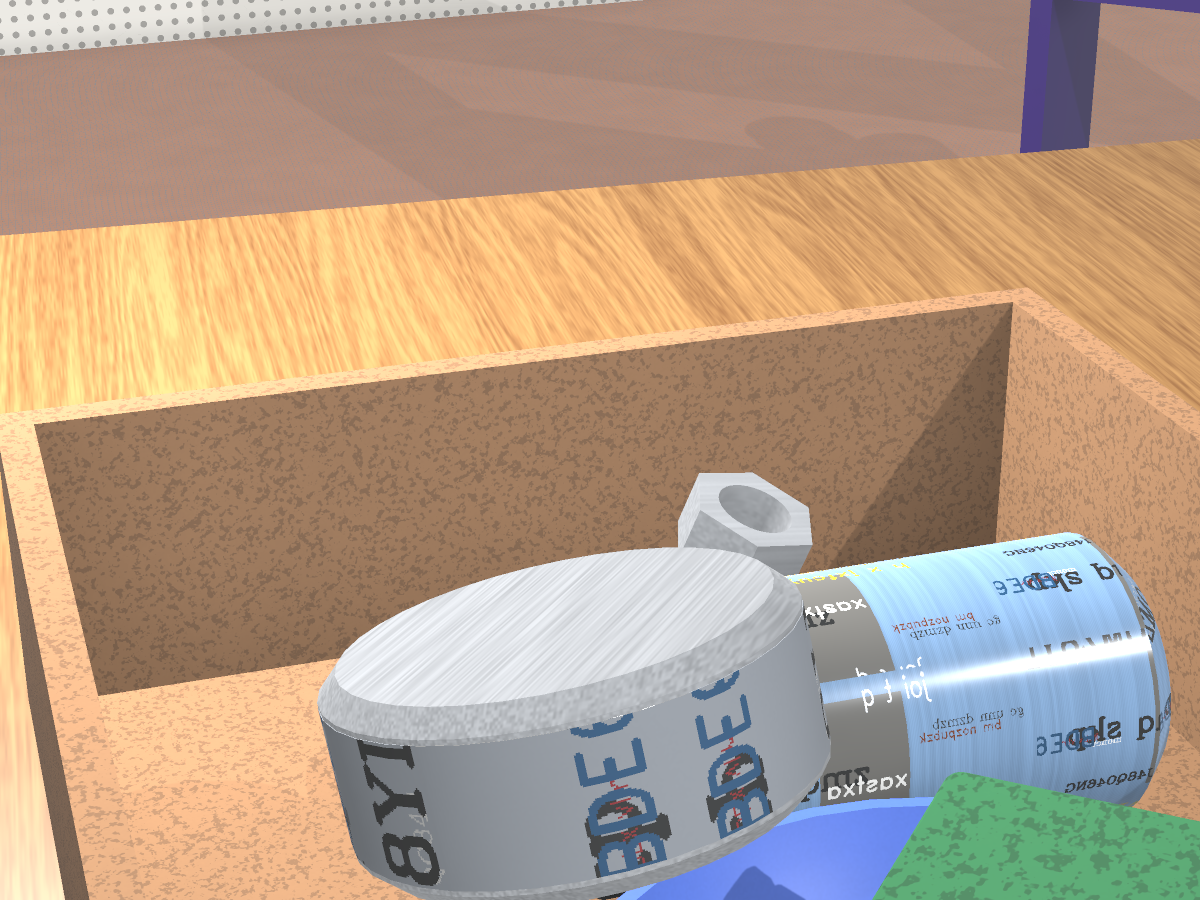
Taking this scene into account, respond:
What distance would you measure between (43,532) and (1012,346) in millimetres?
253

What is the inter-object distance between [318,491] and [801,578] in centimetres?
13.1

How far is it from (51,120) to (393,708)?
3085mm

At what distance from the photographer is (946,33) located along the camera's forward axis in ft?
12.264

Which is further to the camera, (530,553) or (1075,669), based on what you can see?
(530,553)

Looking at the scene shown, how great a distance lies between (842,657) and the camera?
0.460 metres

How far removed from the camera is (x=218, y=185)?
3.047 metres

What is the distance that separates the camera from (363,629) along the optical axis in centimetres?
57.1

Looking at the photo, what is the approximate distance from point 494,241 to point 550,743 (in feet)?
1.708

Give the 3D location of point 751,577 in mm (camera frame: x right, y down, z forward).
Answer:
(26, 22, 401)

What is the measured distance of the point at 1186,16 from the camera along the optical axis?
382.9cm

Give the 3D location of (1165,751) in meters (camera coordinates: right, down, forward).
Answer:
(0.129, 0.069, 0.531)

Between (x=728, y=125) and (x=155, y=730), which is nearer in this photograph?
(x=155, y=730)

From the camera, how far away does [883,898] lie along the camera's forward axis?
39.3 centimetres

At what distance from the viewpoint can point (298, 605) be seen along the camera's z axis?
1.847 ft

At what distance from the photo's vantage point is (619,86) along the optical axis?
3466 mm

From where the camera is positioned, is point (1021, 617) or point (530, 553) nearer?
point (1021, 617)

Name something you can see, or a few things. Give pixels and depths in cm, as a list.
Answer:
- nut (746, 520): 51.4 cm
